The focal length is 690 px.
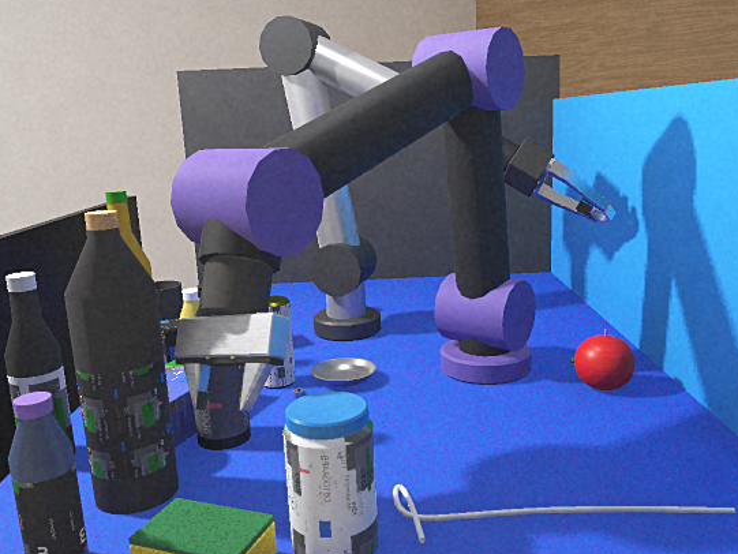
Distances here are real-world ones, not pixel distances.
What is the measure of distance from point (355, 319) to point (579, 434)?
0.51 meters

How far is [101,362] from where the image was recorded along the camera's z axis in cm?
68.4

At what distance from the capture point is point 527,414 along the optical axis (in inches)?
35.85

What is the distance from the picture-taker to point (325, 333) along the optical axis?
1255mm

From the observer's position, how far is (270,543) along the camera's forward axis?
63.0cm

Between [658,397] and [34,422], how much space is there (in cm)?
76.9

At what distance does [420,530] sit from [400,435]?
214 mm

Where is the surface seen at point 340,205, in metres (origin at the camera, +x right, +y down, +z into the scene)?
(-0.051, -0.128, 1.226)

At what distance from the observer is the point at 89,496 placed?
0.76 metres

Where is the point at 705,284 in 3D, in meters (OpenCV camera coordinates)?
(0.440, 0.010, 0.887)

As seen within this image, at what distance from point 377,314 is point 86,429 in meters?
0.65

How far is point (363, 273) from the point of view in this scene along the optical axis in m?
1.24

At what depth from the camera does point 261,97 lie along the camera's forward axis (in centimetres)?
162.4

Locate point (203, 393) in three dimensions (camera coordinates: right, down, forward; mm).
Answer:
(-165, 116, 689)

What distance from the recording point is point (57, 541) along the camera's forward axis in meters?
0.61

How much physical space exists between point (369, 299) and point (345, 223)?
33.4cm

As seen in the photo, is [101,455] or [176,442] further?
[176,442]

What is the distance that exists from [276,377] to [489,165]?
1.441ft

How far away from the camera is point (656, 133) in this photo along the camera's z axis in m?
1.02
